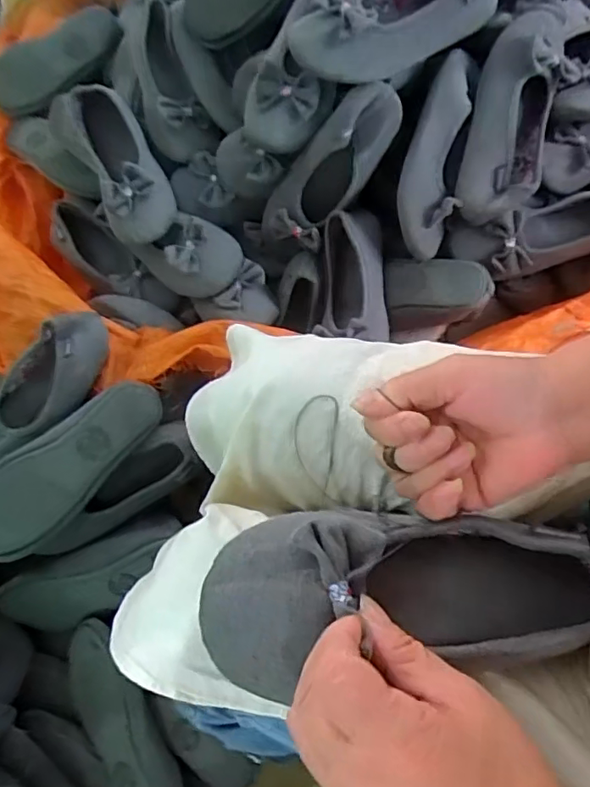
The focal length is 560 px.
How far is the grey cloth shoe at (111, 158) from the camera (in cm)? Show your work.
Opposite edges: (72, 88), (162, 238)
Real span parallel to the image plane ≈ 24.4 cm
Span in the image = sqrt((162 - 72)^2 + (238 - 88)^2) = 175 px
Depth = focal length * real span / span in the image = 560 * 24.4 / 175 = 78.1 cm
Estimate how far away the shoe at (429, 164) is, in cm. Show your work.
Opposite edges: (455, 48), (417, 259)
Real span parallel to the image plane ≈ 25.2 cm
Span in the image = sqrt((455 - 417)^2 + (259 - 48)^2) = 214 px
Depth = focal length * real span / span in the image = 560 * 25.2 / 214 = 65.9 cm
